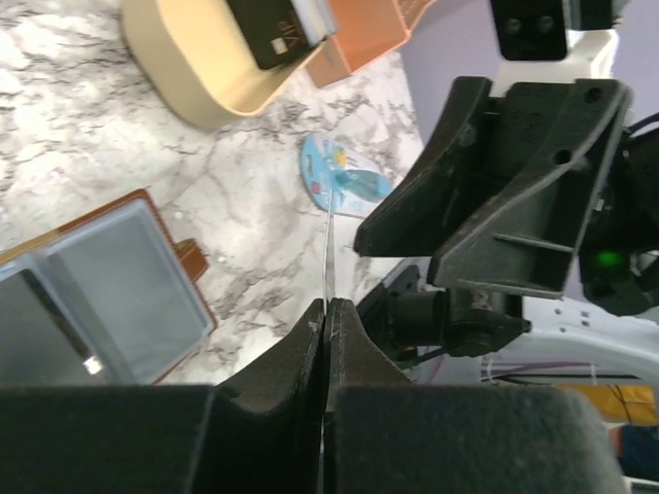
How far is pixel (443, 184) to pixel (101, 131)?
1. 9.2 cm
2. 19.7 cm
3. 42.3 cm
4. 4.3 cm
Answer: 2
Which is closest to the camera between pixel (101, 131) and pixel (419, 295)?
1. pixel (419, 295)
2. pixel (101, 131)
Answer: 2
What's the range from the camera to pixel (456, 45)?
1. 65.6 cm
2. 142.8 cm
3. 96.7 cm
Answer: 1
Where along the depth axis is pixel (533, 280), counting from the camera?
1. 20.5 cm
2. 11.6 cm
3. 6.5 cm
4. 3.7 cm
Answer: 1
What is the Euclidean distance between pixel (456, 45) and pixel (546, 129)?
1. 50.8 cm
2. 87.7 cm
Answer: 1
